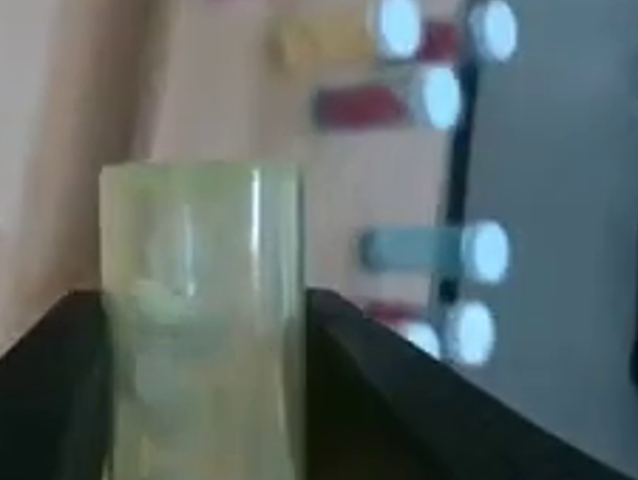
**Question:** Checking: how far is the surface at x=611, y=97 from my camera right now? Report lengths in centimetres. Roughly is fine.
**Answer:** I'd say 276 centimetres.

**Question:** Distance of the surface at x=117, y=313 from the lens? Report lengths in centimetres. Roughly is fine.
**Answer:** Close to 10 centimetres.

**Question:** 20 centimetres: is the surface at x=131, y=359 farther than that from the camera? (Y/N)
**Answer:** N

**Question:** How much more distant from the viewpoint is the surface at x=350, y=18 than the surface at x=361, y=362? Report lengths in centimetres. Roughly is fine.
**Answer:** The surface at x=350, y=18 sits 30 centimetres further back.

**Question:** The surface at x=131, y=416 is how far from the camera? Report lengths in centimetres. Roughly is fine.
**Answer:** Approximately 10 centimetres.

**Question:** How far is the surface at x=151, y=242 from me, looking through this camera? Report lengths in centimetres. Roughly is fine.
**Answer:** I'd estimate 10 centimetres.

